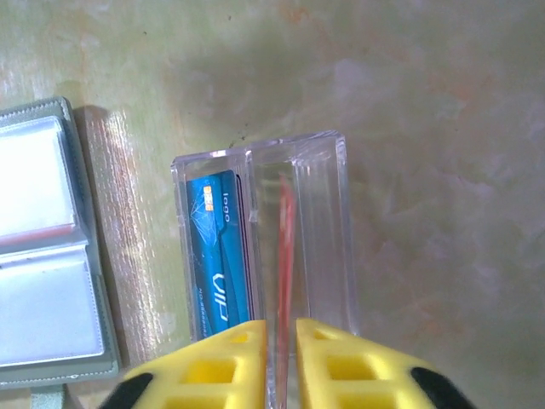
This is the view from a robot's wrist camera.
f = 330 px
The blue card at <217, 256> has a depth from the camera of 14.3 cm.
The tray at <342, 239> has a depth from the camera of 16.6 cm.
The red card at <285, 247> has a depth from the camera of 16.7 cm.
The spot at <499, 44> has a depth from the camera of 15.4 cm.
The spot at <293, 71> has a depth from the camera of 16.9 cm.
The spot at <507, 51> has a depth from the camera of 15.4 cm.
